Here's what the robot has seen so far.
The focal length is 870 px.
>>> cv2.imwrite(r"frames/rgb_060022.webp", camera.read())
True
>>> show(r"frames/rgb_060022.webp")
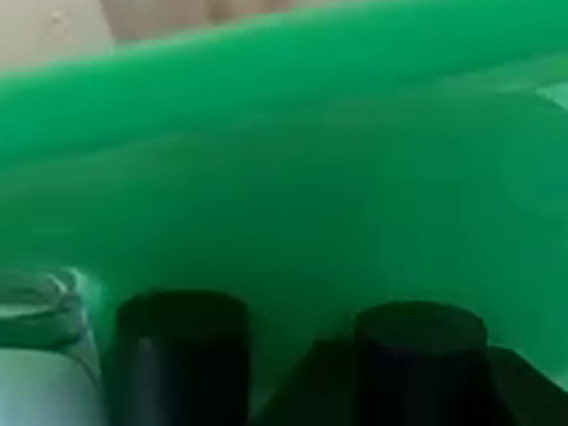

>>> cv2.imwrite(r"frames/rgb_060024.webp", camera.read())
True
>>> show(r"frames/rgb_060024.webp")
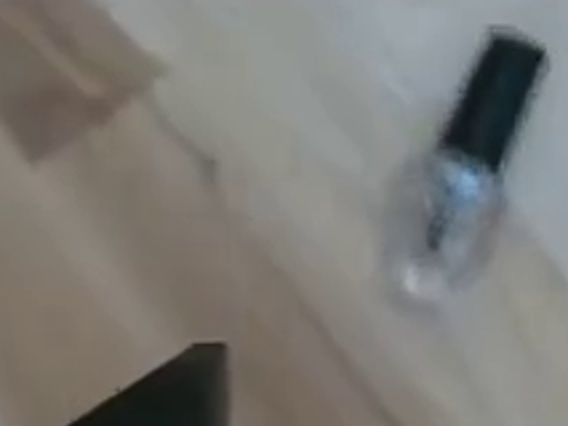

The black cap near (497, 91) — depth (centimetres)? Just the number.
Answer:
19.9
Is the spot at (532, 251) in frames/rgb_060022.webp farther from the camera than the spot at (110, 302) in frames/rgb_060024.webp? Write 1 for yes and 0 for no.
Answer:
0
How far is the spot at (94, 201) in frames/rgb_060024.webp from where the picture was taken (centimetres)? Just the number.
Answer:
21.7
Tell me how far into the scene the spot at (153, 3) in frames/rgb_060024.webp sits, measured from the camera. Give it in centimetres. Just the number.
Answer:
21.9
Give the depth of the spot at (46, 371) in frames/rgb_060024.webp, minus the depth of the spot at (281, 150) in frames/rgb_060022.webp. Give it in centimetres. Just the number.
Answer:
11.1
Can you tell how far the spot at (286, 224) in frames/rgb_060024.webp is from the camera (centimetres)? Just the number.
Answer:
21.3
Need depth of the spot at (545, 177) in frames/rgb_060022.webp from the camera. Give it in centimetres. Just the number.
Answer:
10.4
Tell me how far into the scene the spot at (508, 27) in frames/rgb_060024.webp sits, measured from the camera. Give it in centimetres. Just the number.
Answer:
21.3
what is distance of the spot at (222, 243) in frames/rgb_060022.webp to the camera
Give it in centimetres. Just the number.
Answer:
10.7
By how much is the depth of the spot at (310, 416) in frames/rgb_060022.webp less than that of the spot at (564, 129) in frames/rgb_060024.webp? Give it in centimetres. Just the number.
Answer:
12.8
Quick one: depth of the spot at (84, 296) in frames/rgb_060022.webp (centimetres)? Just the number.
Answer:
10.8
